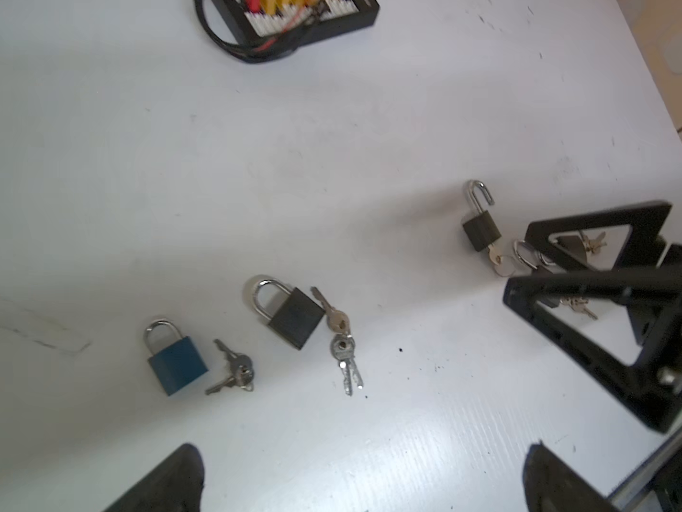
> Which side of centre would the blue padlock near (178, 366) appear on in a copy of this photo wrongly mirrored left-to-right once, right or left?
right
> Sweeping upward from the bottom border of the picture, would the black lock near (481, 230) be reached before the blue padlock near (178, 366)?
no
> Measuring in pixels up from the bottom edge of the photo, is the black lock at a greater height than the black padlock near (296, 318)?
yes
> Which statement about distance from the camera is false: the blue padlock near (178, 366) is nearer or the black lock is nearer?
the black lock is nearer
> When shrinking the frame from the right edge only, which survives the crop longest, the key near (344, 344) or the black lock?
the key
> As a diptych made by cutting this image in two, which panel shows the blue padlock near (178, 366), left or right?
left
